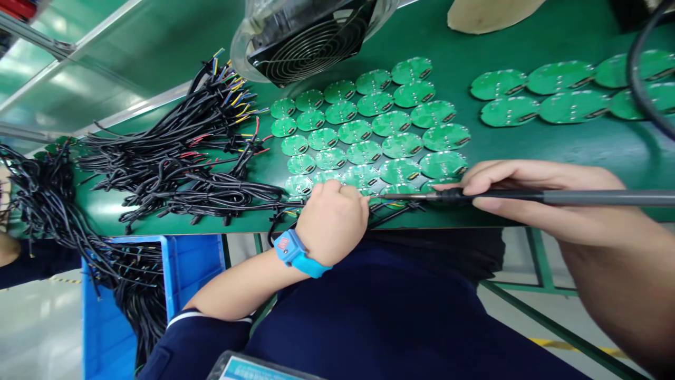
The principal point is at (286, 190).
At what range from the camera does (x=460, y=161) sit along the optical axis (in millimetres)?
193

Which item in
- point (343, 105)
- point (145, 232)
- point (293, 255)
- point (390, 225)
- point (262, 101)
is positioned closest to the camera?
point (293, 255)

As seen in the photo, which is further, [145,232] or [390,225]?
[145,232]

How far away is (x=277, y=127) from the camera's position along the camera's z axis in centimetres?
27.8

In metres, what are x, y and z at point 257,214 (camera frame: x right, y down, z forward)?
(-0.049, 0.054, 0.287)

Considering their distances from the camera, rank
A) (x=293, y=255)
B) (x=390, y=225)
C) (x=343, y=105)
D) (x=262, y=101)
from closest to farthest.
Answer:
1. (x=293, y=255)
2. (x=390, y=225)
3. (x=343, y=105)
4. (x=262, y=101)

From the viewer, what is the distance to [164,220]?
364mm

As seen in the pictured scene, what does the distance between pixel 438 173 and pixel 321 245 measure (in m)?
0.183

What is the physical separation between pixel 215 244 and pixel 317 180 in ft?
1.406

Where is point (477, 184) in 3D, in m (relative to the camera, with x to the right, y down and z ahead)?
(0.161, -0.007, 0.140)

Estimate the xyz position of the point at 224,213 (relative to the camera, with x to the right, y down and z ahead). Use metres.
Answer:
(-0.092, 0.046, 0.251)

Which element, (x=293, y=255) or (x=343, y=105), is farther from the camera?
(x=343, y=105)

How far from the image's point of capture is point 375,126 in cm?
22.6

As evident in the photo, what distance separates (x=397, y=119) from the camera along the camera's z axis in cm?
21.7

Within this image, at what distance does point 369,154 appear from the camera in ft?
0.742

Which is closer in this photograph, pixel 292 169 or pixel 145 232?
pixel 292 169

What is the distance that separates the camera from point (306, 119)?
26.2 cm

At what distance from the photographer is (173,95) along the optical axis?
0.376 m

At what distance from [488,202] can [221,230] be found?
34.5 cm

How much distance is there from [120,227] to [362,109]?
573mm

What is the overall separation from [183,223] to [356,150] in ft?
1.207

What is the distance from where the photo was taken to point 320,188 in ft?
0.648

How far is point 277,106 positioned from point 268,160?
0.120 meters
